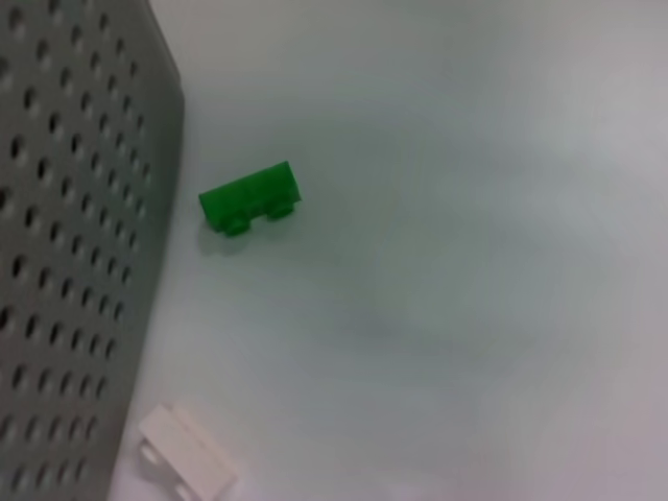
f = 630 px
> Length of the straight line joining the green block at <252, 197> and the white block at <189, 466>? (Unit: centimetres) Return JSON.
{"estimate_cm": 8.4}
> Measure longest side of the green block at <252, 197>. (Unit: centimetres) Return JSON.
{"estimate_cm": 3.2}
> At what distance from the camera does the white block at <189, 466> appear? (Unit: centimetres) Return JSON.
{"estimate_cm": 18.7}
